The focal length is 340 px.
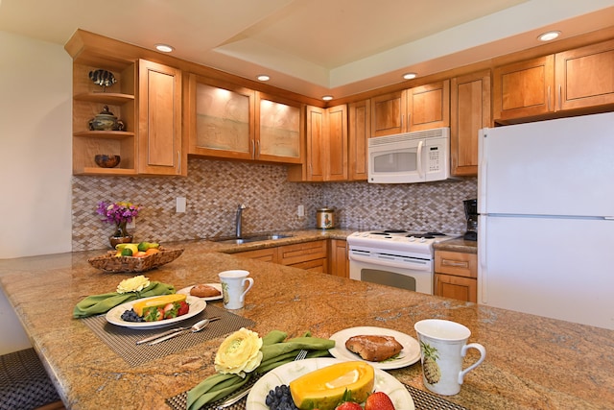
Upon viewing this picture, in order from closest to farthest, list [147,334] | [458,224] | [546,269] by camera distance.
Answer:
[147,334] < [546,269] < [458,224]

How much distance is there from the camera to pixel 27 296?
1.25 m

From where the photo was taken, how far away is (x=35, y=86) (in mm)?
2162

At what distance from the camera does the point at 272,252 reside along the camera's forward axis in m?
2.82

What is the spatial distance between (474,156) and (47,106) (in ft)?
9.83

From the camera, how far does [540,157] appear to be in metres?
1.96

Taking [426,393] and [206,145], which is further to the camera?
[206,145]

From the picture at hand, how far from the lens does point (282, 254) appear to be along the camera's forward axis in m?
2.90

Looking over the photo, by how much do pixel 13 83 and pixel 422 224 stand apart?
10.7ft

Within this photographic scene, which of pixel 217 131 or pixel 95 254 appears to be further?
pixel 217 131

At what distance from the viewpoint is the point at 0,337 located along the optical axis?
1973 mm

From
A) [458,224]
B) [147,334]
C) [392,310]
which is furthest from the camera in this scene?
[458,224]

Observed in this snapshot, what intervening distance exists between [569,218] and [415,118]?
1443 mm

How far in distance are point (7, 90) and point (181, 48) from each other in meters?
1.06

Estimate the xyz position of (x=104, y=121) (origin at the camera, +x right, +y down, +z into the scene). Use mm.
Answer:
(-1323, -544, 2244)

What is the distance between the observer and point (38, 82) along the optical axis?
2174 millimetres

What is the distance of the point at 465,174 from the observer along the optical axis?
2713mm

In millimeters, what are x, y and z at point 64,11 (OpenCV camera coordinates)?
(-1279, -1023, 1817)

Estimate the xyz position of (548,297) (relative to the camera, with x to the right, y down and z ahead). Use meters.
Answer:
(1.37, 0.52, 1.96)

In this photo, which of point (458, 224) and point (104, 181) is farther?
point (458, 224)

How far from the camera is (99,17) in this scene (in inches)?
74.1

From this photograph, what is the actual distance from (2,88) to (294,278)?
211cm

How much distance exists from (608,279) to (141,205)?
2965mm
